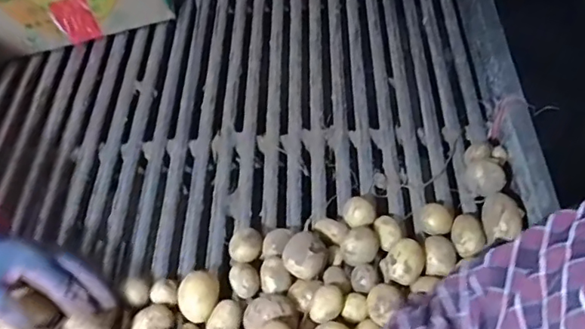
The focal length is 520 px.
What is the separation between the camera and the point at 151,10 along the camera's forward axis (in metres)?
0.83

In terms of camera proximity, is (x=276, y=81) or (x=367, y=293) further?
(x=276, y=81)

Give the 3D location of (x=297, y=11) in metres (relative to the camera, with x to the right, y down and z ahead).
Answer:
(0.010, -0.248, 0.861)

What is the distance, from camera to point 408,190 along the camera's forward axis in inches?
24.85

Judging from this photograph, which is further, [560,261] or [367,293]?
[367,293]

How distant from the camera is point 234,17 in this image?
86.8 cm

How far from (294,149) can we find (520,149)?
284 mm

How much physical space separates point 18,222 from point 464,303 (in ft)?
1.81

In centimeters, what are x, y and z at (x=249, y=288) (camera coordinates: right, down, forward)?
(-4.3, 13.1, 55.4)

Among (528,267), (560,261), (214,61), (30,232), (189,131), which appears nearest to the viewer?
(560,261)

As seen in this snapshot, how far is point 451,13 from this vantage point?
2.694ft

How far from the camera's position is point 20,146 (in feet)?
2.48

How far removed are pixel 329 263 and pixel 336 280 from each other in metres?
0.03

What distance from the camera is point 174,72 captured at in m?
0.80

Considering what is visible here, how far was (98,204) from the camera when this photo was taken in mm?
675

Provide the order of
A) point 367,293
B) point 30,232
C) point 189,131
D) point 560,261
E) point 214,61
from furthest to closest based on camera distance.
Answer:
1. point 214,61
2. point 189,131
3. point 30,232
4. point 367,293
5. point 560,261

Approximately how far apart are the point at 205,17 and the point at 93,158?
0.29 metres

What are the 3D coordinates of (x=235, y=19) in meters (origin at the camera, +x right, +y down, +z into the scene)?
(-0.088, -0.235, 0.866)

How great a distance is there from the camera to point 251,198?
0.66m

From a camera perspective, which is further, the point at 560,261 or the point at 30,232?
the point at 30,232

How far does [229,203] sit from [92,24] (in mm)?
381

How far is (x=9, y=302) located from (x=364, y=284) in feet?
1.11

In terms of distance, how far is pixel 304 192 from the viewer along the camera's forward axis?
0.65m
